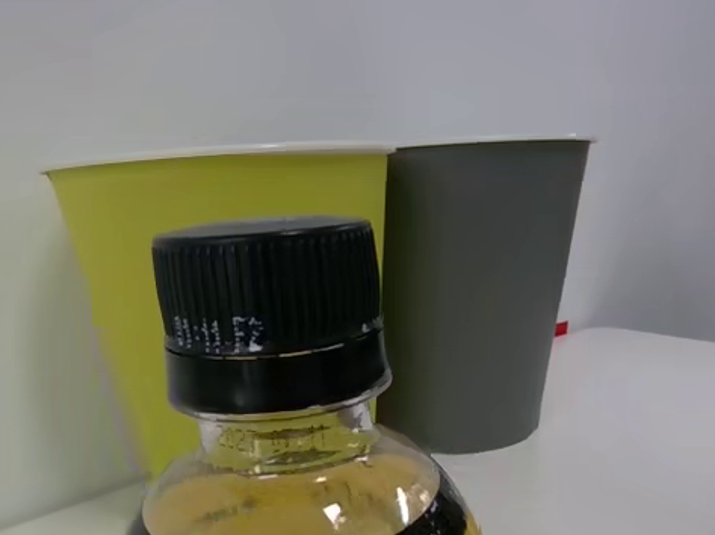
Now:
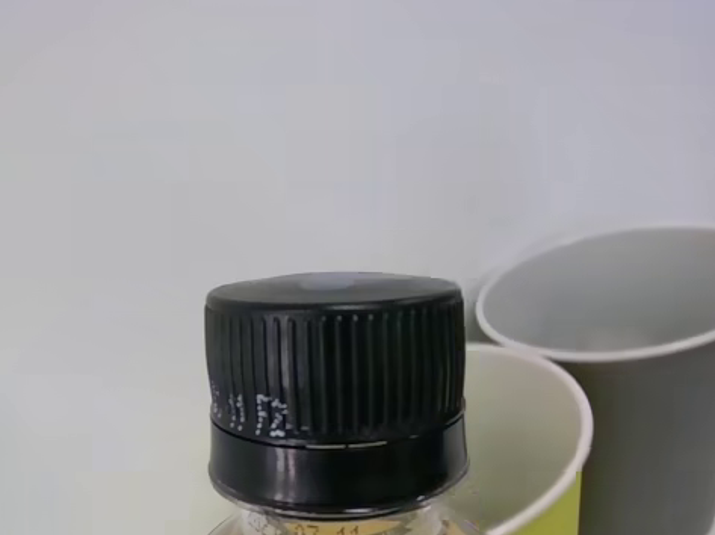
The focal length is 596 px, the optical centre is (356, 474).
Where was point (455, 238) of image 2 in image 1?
[323, 90]
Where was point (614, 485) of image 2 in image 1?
[435, 328]
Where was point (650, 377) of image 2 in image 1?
[468, 173]
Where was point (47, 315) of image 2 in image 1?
out of view
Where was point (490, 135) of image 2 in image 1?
[368, 14]
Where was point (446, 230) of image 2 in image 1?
[315, 77]
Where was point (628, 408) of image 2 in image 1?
[448, 216]
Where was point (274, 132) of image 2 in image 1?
out of view
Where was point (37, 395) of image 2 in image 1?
out of view
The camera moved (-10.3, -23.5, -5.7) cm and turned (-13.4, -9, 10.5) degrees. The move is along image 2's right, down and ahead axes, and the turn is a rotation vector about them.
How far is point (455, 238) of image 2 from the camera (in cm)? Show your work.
Same point in image 1: (323, 90)
Lens distortion: small
With the camera's turn undone = (323, 90) rotated by (13.4, 9, -10.5) degrees = (321, -136)
Parallax in y = -136 − 238 = -374 px
Pixels from centre = -136 − 474 = -610 px
Depth = (focal length × move down − pixels from centre × move ahead) / parallax = (596 × (-23.5) − (-610) × (-5.7)) / (-374) = (-14006 − 3477) / (-374) = -17483 / (-374) = 46.7 cm
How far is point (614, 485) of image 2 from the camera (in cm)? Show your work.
Same point in image 1: (435, 328)
Lens distortion: small
With the camera's turn undone = (435, 328) rotated by (13.4, 9, -10.5) degrees = (500, 138)
Parallax in y = 138 − 485 = -347 px
Pixels from centre = 138 − 474 = -336 px
Depth = (focal length × move down − pixels from centre × move ahead) / parallax = (596 × (-23.5) − (-336) × (-5.7)) / (-347) = (-14006 − 1915.2) / (-347) = -15921.2 / (-347) = 45.9 cm
